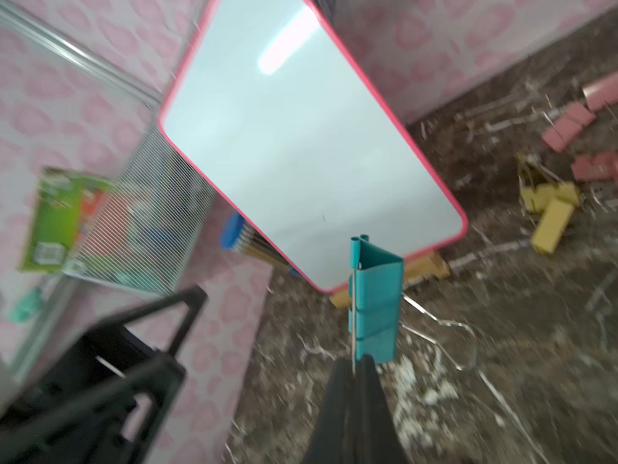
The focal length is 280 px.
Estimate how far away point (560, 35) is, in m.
0.394
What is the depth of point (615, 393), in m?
0.231
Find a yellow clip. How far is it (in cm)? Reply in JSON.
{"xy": [557, 215], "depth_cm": 29.2}
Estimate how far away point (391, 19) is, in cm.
46.2
